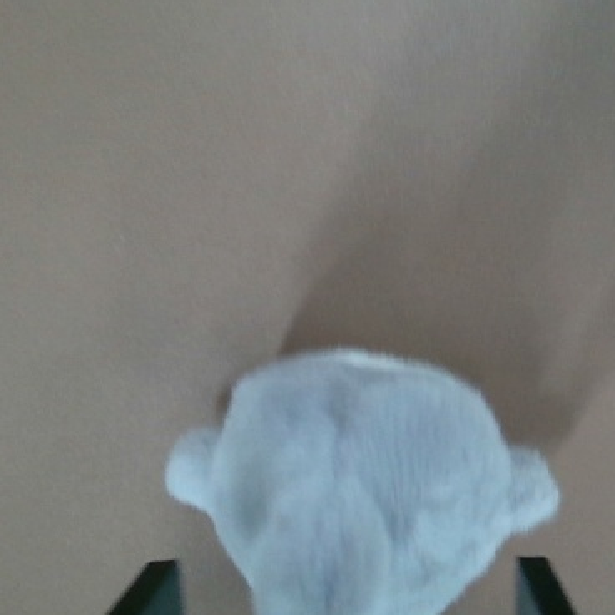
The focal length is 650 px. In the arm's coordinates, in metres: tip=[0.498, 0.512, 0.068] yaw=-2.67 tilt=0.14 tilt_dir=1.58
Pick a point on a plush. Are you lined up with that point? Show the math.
Plush: pixel (360, 483)
Going straight down, the gripper lands at: (348, 575)
Gap right in the picture ≈ 0.003 m
Gap up in the picture ≈ 0.025 m
Picture right, in the arm's axes = (cos(yaw), sin(yaw)) = (cos(-2.67), sin(-2.67)) = (-0.891, -0.454)
Picture up, in the arm's axes = (-sin(yaw), cos(yaw)) = (0.454, -0.891)
Move = gap right * picture right + gap up * picture up = 0.003 * (-0.891, -0.454) + 0.025 * (0.454, -0.891) = (0.009, -0.024) m
Target = tip + move = (0.498, 0.512) + (0.009, -0.024) = (0.507, 0.488) m
Distance to move = sqrt(0.009^2 + (-0.024)^2) = 0.026 m
Lined up (within 0.02 m)? 0.026 >= 0.02, so no
